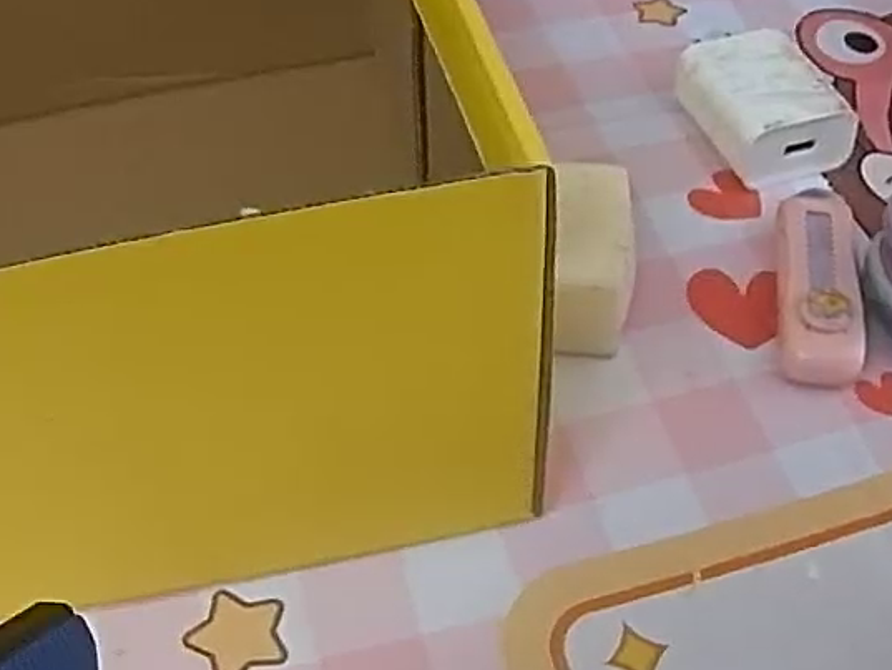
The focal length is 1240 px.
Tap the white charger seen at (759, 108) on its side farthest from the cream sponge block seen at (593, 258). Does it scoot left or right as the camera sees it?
Left
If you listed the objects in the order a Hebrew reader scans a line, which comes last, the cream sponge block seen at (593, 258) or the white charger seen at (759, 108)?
The cream sponge block
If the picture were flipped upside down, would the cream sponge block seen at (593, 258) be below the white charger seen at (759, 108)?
No
